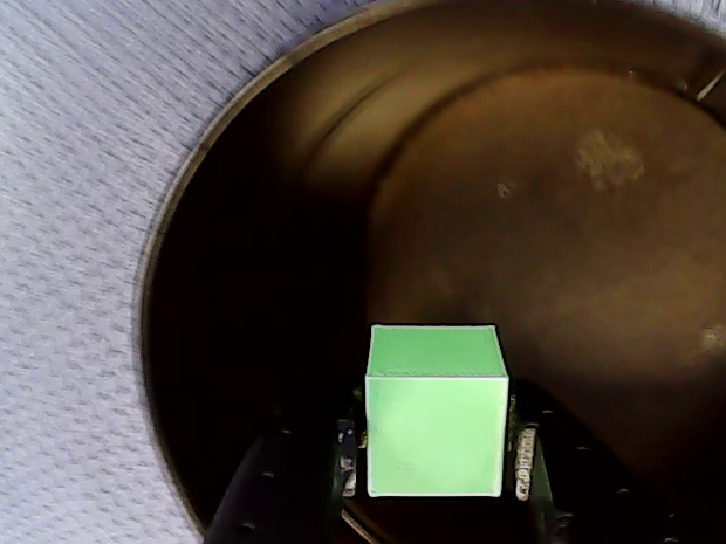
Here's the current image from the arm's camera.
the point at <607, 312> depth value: 18.8 cm
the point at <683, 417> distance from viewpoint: 18.4 cm
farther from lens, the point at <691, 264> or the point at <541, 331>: The point at <541, 331>
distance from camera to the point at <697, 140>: 16.1 cm
